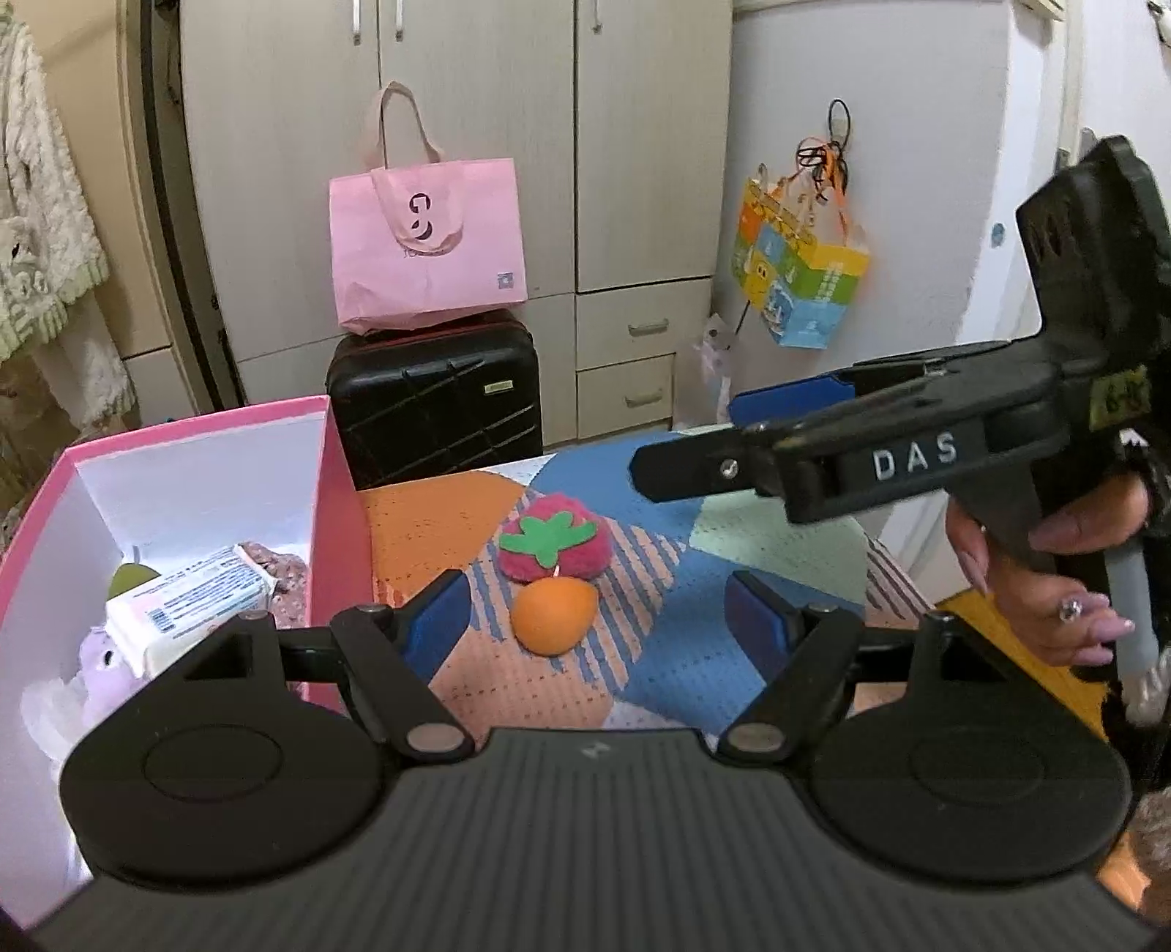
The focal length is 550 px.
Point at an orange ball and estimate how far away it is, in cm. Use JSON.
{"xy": [555, 613], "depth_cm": 27.0}
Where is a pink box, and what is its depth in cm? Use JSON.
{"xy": [181, 491], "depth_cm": 27.7}
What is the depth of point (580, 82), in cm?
84.0
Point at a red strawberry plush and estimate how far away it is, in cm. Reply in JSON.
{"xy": [555, 537], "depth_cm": 30.6}
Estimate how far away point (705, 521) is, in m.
0.369
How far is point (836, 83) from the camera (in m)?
0.701
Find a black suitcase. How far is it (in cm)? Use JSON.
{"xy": [449, 398], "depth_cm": 85.6}
